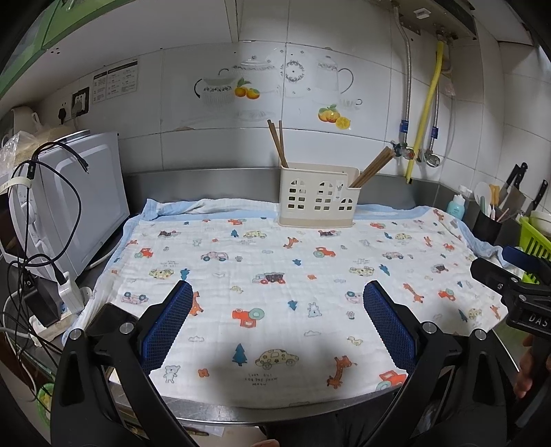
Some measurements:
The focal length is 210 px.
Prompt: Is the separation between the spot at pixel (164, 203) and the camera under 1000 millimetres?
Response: yes

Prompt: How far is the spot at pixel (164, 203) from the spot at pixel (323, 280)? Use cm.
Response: about 45.6 centimetres

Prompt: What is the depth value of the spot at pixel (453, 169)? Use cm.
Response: about 57.9 centimetres

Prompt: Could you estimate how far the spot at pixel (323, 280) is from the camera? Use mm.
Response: about 350 millimetres

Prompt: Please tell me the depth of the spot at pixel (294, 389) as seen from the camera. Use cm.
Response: about 18.1 centimetres

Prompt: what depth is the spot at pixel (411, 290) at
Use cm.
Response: about 32.1 centimetres

